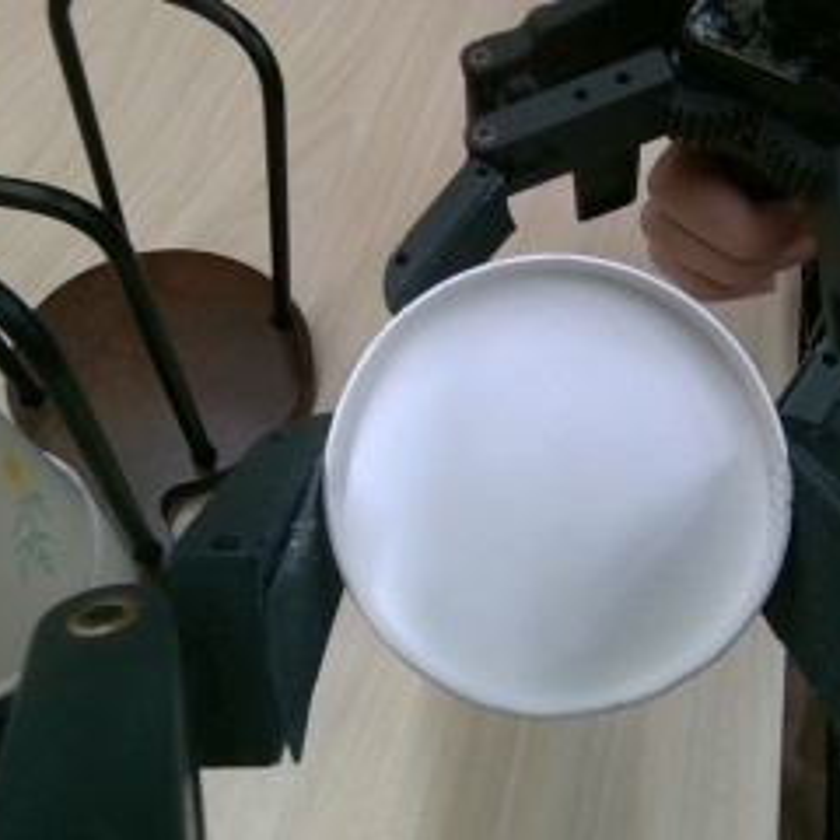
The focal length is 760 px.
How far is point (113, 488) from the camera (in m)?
0.199
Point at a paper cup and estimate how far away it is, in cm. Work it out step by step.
Pixel: (558, 481)
Endpoints: (452, 280), (657, 690)
Size in the image = √((657 - 452)² + (690 - 280)²) = 458 px
True size ≈ 5.1 cm
Depth = focal length · true size / size in the image = 760 · 5.1 / 458 = 8.5 cm
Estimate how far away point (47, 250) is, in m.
0.312
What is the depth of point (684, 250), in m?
0.218
